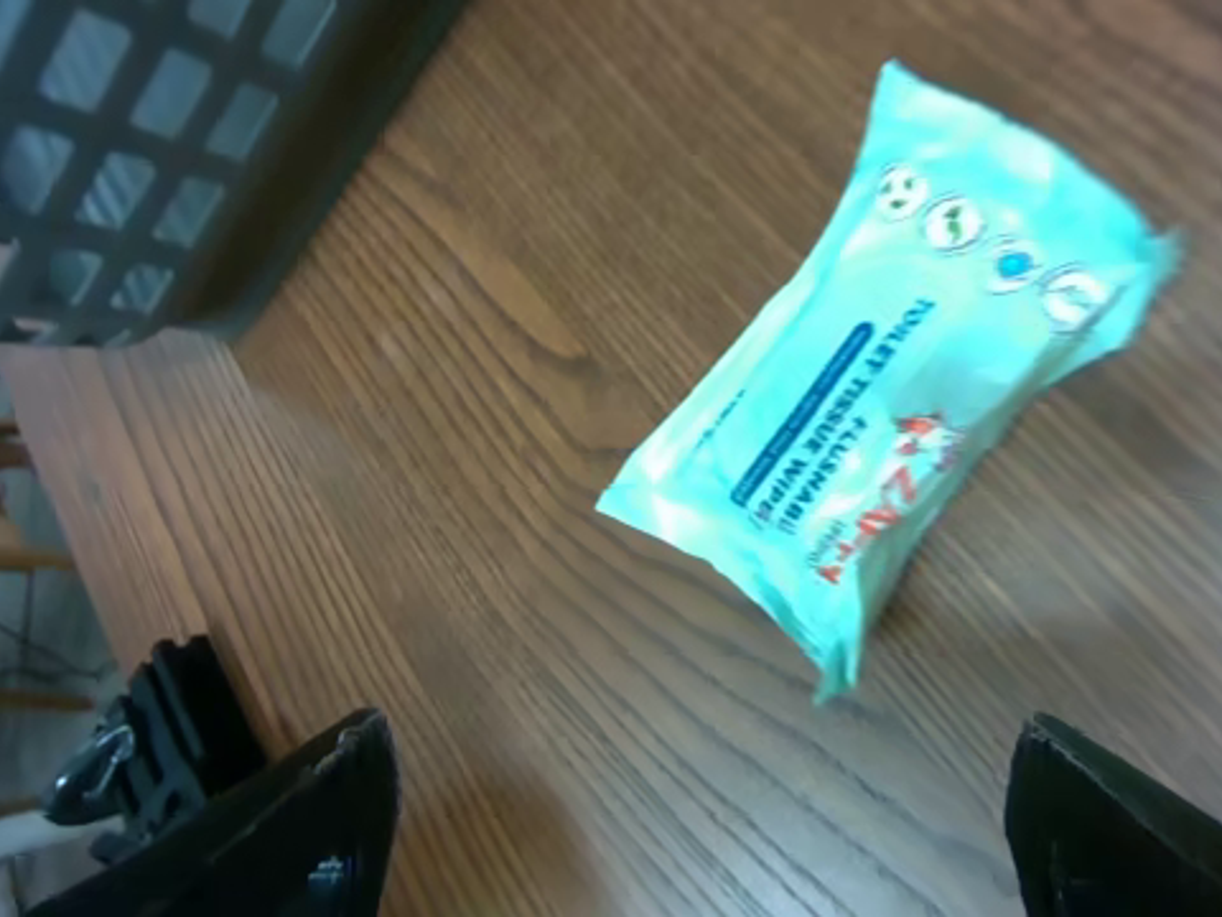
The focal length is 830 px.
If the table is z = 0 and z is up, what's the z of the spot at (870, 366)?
Around 0.035m.

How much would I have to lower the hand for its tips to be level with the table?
Around 0.119m.

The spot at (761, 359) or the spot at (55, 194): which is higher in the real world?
The spot at (55, 194).

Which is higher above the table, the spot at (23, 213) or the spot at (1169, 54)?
The spot at (23, 213).

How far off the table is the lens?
Around 0.204m.

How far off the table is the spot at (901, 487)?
Around 0.034m.

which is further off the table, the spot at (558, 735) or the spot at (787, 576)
The spot at (787, 576).

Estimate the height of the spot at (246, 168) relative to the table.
Around 0.046m.

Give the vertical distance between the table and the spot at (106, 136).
Around 0.088m.

